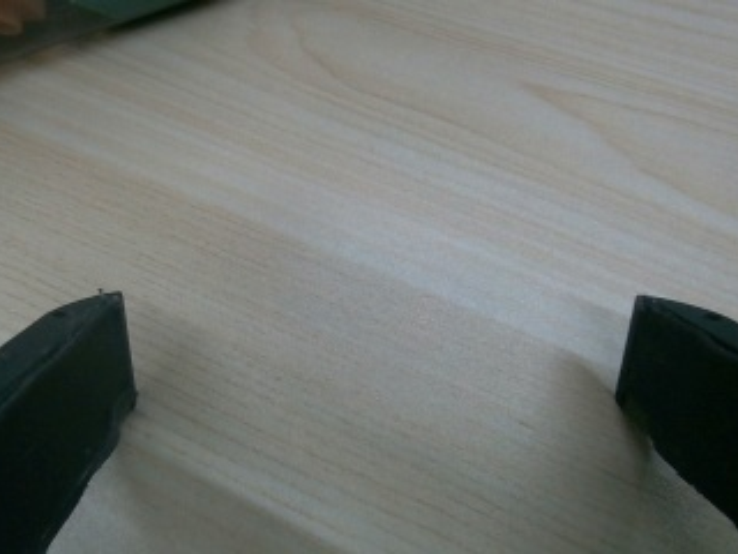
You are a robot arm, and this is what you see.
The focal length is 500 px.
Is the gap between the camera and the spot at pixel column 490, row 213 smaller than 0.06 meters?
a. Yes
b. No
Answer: b. No
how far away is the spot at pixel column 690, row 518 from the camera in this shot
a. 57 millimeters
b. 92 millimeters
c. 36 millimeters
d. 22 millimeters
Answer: b. 92 millimeters
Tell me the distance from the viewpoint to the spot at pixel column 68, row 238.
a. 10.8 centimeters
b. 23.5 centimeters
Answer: a. 10.8 centimeters
